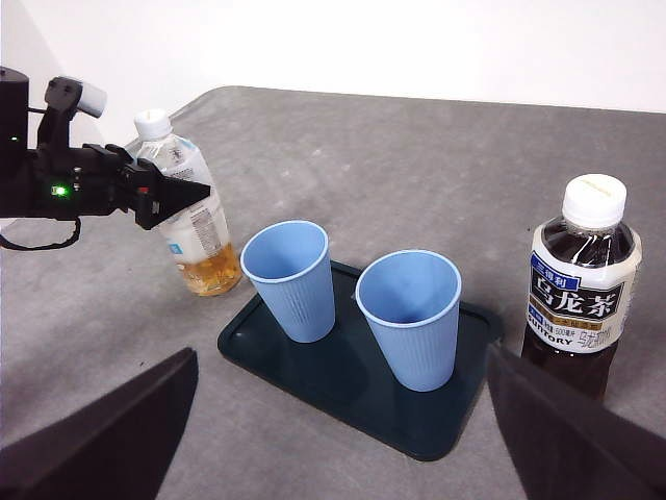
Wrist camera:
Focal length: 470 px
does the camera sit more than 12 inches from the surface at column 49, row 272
yes

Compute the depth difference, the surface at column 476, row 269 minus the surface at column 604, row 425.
The gap is 16.9 inches.

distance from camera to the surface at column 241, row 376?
Close to 18.5 inches.

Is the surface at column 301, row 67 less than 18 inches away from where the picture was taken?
no

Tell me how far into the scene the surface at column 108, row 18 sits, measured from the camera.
Looks like 42.0 inches.

